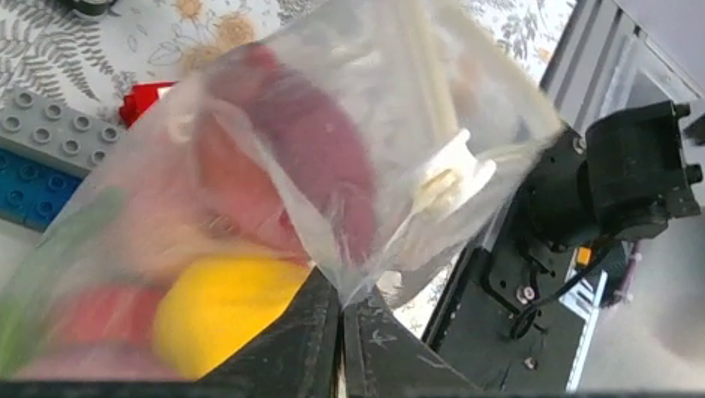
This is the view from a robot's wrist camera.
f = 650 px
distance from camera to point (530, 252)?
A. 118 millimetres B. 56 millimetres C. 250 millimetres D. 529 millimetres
D

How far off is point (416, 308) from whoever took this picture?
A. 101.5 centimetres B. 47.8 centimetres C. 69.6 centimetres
B

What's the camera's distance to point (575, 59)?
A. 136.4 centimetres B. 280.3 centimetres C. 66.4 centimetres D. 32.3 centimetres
C

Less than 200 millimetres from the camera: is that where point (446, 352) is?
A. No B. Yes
A

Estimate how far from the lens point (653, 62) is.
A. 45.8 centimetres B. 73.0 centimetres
B

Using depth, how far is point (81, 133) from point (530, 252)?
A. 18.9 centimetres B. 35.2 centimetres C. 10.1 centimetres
B

